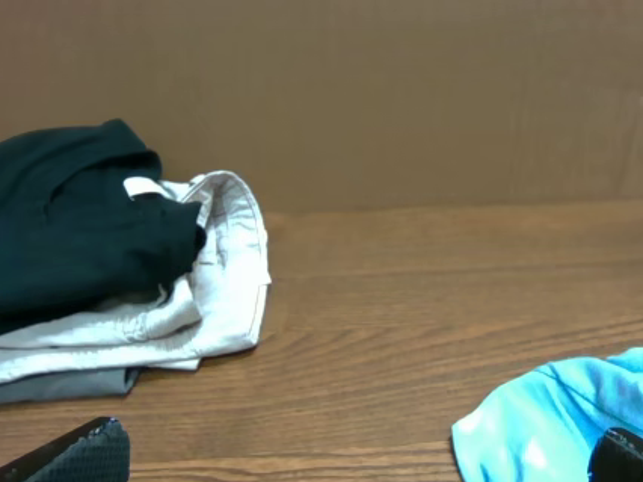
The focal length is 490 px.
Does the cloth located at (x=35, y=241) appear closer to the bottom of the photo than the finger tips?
no

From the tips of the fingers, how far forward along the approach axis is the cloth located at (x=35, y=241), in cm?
25.2 centimetres

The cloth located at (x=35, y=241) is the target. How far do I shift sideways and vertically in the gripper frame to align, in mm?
236 millimetres to the left; 60 millimetres down

